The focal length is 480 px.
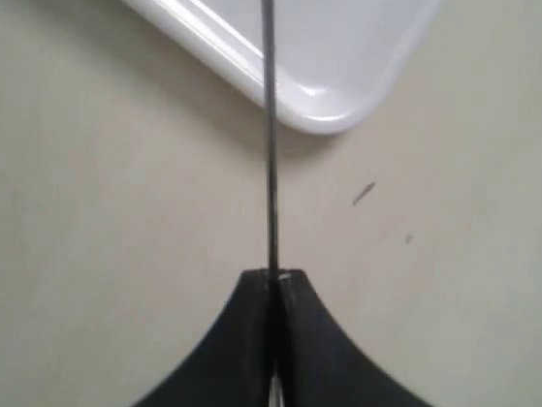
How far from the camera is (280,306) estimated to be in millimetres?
100

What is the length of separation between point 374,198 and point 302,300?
11.1 cm

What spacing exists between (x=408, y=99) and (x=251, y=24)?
0.249 ft

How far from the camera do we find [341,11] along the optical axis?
18.1cm

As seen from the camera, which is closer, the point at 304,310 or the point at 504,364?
the point at 304,310

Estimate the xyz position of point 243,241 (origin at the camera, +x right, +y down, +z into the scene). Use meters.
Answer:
(-0.010, 0.014, 0.179)

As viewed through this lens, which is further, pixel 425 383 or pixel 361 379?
pixel 425 383

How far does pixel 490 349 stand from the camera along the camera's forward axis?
240mm

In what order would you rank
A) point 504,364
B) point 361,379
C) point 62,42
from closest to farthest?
point 361,379
point 62,42
point 504,364

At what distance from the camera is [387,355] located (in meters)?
0.21

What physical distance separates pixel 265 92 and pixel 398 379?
14.0cm

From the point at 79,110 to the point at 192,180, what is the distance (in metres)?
0.04

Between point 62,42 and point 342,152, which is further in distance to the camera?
point 342,152

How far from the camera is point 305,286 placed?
0.346 feet

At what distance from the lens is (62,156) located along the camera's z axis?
0.491 feet

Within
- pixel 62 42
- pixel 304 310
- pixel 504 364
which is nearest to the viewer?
pixel 304 310

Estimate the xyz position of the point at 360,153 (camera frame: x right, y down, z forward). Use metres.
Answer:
(0.036, -0.020, 0.194)

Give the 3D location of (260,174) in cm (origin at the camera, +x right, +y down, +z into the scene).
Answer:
(-0.4, -1.1, 17.8)

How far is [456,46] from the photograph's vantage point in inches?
8.19

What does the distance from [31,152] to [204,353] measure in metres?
0.10

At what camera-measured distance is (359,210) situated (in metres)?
0.20

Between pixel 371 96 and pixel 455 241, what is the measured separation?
0.08 metres

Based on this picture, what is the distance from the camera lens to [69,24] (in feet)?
0.48
